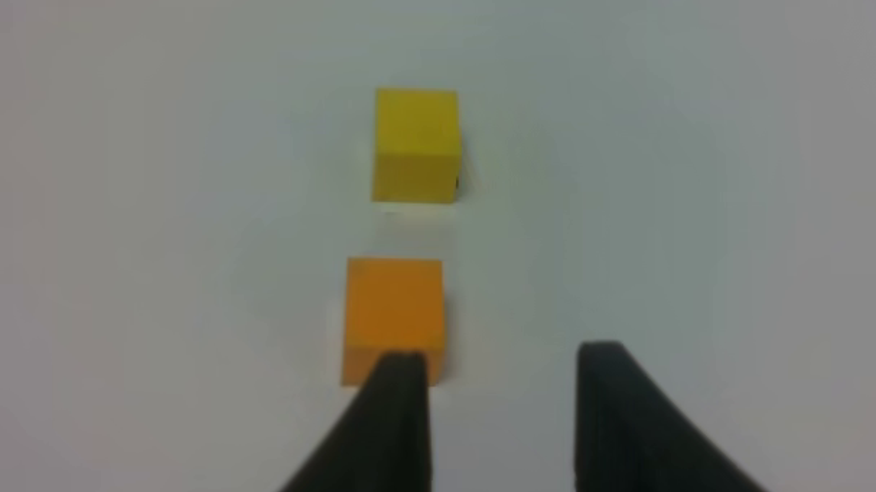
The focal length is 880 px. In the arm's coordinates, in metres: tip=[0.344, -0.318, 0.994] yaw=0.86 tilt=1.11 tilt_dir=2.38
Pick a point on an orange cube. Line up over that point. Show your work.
Orange cube: pixel (396, 312)
Going straight down, the gripper lands: below the image
Error right in the image ≈ -0.002 m
Error up in the image ≈ 0.133 m
Image right, in the arm's axes = (cos(yaw), sin(yaw)) = (cos(0.86), sin(0.86)) = (0.652, 0.758)
Image up, in the arm's axes = (-sin(yaw), cos(yaw)) = (-0.758, 0.652)
Move = error right × image right + error up × image up = -0.002 × (0.652, 0.758) + 0.133 × (-0.758, 0.652) = (-0.102, 0.085) m
Goal = tip + move = (0.344, -0.318) + (-0.102, 0.085) = (0.242, -0.233) m
Distance to move = √((-0.102)² + 0.085²) = 0.133 m
Lined up already (within 0.02 m)? 0.133 ≥ 0.02, so no
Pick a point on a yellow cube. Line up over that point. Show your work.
Yellow cube: pixel (419, 136)
Going straight down, the gripper lands: below the image
Error right in the image ≈ 0.006 m
Error up in the image ≈ 0.223 m
Image right, in the arm's axes = (cos(yaw), sin(yaw)) = (cos(0.86), sin(0.86)) = (0.652, 0.758)
Image up, in the arm's axes = (-sin(yaw), cos(yaw)) = (-0.758, 0.652)
Move = error right × image right + error up × image up = 0.006 × (0.652, 0.758) + 0.223 × (-0.758, 0.652) = (-0.165, 0.150) m
Goal = tip + move = (0.344, -0.318) + (-0.165, 0.150) = (0.179, -0.168) m
Distance to move = √((-0.165)² + 0.150²) = 0.223 m
Lined up already (within 0.02 m)? 0.223 ≥ 0.02, so no
